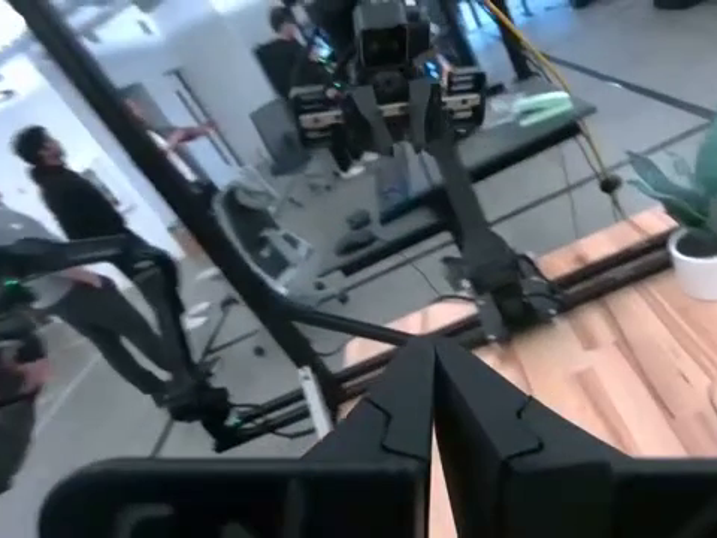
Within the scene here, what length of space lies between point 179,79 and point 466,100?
12.362 ft

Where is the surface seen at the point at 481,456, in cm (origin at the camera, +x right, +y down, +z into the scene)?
(1.8, 2.7, 6.8)

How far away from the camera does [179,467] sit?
0.037 meters

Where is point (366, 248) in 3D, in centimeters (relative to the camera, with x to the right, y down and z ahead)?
(2.3, -5.1, 124.5)

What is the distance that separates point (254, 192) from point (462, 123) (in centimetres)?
230.9

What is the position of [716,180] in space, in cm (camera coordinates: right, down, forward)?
(46.3, -11.5, 59.2)

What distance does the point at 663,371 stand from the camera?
60.8 centimetres

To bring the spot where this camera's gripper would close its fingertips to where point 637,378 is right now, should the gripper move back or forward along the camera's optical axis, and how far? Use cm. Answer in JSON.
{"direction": "forward", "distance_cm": 51.1}

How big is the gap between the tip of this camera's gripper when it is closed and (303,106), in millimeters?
377

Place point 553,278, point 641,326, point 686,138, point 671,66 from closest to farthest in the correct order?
point 641,326
point 553,278
point 686,138
point 671,66

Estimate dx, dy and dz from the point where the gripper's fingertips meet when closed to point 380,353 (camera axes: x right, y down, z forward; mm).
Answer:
(24, 141, 814)

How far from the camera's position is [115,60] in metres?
3.700

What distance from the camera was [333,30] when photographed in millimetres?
470

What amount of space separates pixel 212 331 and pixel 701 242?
327.2 cm

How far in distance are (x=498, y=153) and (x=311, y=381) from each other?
0.651 m

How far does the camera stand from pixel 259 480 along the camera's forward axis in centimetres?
3.6

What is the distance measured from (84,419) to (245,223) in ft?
6.779

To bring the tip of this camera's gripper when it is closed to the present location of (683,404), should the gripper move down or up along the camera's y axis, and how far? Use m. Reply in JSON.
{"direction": "down", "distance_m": 0.146}

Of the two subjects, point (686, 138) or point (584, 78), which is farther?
point (584, 78)

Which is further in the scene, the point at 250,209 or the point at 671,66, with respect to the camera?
the point at 671,66

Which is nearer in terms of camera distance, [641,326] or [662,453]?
[662,453]

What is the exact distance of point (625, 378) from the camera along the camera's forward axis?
2.061ft

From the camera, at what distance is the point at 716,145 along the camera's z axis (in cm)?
60.1

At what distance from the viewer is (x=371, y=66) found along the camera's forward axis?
1.488 ft

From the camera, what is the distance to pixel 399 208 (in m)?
1.284

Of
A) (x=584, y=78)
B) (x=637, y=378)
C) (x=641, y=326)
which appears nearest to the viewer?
(x=637, y=378)

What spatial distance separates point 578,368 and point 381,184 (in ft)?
2.920
